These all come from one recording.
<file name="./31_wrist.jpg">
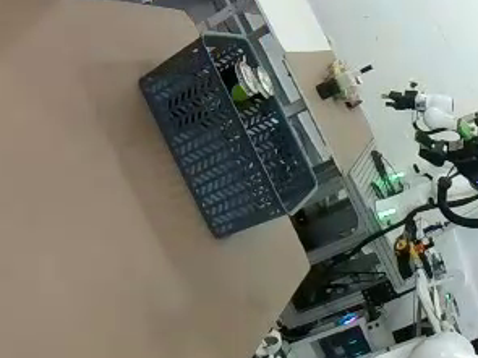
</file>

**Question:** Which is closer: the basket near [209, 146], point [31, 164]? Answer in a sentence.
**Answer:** Out of the basket near [209, 146] and point [31, 164], closest to the camera is point [31, 164].

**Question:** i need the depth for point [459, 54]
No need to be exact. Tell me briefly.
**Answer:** Point [459, 54] appears at a camera distance of 152in.

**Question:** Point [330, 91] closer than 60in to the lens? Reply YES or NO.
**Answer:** NO

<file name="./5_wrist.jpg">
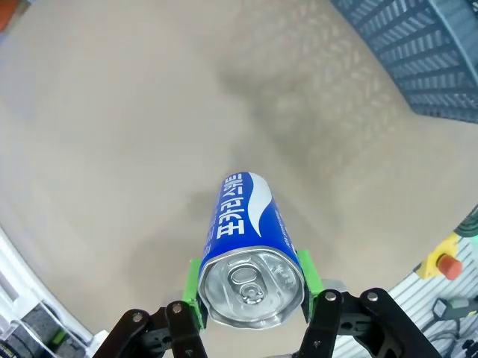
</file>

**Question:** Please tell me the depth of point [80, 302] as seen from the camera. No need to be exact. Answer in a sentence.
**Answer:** Seen from the camera, point [80, 302] lies at a depth of 12in.

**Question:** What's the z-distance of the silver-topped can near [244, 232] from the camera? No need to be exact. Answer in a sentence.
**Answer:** Measured from the camera, the silver-topped can near [244, 232] is 5in away.

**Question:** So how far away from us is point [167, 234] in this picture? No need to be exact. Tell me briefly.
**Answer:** The estimated depth of point [167, 234] from the camera is 11in.

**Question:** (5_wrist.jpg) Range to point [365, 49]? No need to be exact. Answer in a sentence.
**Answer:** Seen from the camera, point [365, 49] lies at a depth of 9in.

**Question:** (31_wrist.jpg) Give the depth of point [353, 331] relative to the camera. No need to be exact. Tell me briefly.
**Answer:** The camera depth at point [353, 331] is 107in.

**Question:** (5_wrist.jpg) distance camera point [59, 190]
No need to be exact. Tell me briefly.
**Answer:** The camera is separated from point [59, 190] by 11in.

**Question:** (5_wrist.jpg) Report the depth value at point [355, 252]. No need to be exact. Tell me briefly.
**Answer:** The camera sees point [355, 252] at a depth of 11in.

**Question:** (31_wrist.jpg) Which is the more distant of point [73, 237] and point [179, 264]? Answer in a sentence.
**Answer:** Between point [73, 237] and point [179, 264], the one lying at greater depth is point [179, 264].

